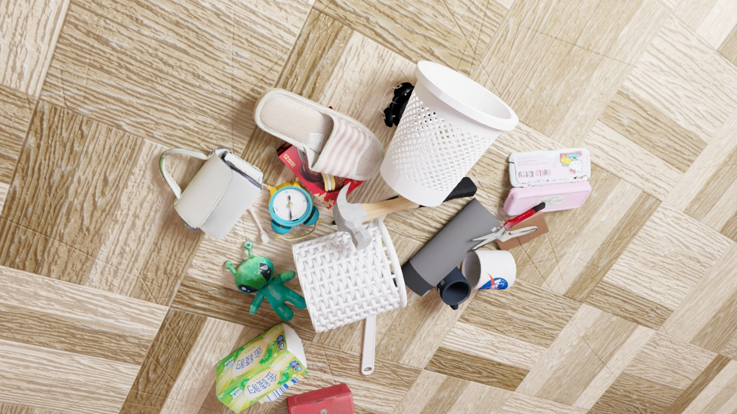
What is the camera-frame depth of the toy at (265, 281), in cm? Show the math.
Opposite edges: (246, 241), (288, 320)
True size across the view ≈ 18.8 cm
Size in the image = √((288 - 246)² + (320 - 241)²) = 89 px
Focal length ≈ 530 px
Distance = focal length · true size / size in the image = 530 · 18.8 / 89 = 112.0 cm
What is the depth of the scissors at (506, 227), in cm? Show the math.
Opposite edges: (473, 241), (545, 203)
True size across the view ≈ 17.7 cm
Size in the image = √((545 - 473)² + (241 - 203)²) = 81 px
Distance = focal length · true size / size in the image = 530 · 17.7 / 81 = 115.8 cm
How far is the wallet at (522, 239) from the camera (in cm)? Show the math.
Opposite edges: (496, 246), (546, 221)
True size across the view ≈ 12.9 cm
Size in the image = √((546 - 496)² + (246 - 221)²) = 56 px
Distance = focal length · true size / size in the image = 530 · 12.9 / 56 = 122.1 cm
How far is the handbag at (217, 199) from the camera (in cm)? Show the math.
Opposite edges: (162, 174), (263, 174)
True size across the view ≈ 18.4 cm
Size in the image = 263 - 162 = 101 px
Distance = focal length · true size / size in the image = 530 · 18.4 / 101 = 96.6 cm
